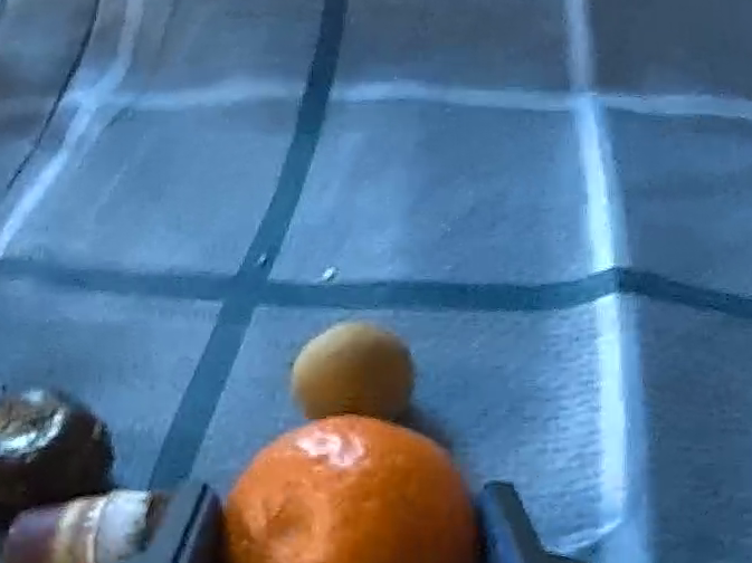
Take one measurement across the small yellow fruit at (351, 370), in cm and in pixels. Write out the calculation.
Actual span ≈ 2.8 cm
Edge pixels: (291, 368), (415, 373)
Span in pixels = √((415 - 291)² + (373 - 368)²) = 124 px
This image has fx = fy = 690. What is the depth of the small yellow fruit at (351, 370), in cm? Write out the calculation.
Depth = focal length · actual span / span in pixels = 690 · 2.8 / 124 = 15.6 cm
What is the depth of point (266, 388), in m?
0.174
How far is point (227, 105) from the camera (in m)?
0.266
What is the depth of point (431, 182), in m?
0.219
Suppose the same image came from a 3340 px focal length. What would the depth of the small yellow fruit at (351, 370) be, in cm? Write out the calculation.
Depth = focal length · actual span / span in pixels = 3340 · 2.8 / 124 = 75.4 cm
